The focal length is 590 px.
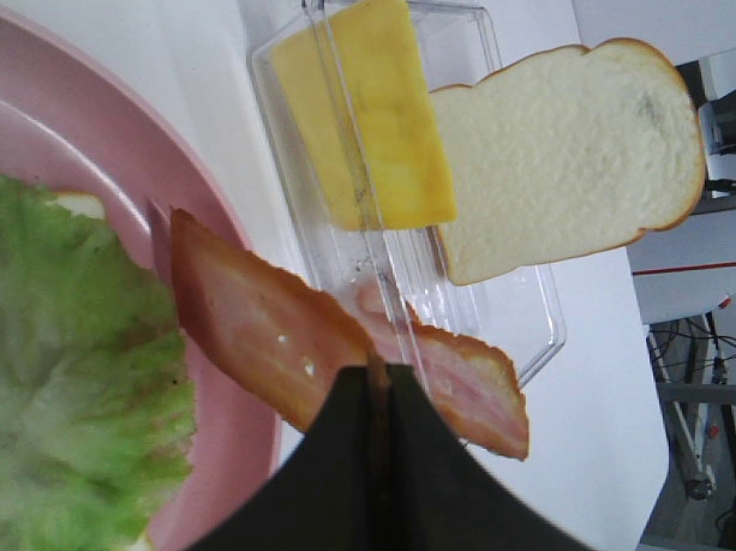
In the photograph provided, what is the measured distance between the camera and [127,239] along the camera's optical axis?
188mm

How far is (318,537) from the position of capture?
0.07 meters

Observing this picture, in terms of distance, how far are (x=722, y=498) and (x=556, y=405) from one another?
362.4cm

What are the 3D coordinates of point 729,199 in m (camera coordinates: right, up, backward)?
(0.949, 0.199, -1.559)

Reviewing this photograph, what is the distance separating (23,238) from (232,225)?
5.9 cm

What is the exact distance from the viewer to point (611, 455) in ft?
1.65

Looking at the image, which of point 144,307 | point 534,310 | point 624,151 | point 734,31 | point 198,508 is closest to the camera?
point 144,307

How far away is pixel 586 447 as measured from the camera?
18.39 inches

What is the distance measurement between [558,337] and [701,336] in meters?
3.10

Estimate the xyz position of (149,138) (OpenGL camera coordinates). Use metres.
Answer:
(-0.065, 0.041, -0.177)

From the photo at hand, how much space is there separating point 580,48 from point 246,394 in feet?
0.71

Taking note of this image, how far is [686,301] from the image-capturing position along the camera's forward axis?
1693 mm

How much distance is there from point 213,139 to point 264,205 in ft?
0.11

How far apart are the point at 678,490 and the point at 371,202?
3.26 meters

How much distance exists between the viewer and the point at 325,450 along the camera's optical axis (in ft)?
0.28

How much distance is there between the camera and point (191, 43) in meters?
0.23

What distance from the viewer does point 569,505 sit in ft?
1.43

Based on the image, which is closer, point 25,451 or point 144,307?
point 25,451

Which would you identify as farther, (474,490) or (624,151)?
(624,151)

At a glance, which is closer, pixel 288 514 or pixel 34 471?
pixel 288 514

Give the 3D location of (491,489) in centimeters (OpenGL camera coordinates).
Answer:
(1.6, -2.7, -7.6)

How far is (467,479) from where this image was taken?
0.08 m

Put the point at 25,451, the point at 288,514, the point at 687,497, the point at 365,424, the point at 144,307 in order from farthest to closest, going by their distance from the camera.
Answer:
the point at 687,497 > the point at 144,307 > the point at 25,451 > the point at 365,424 > the point at 288,514
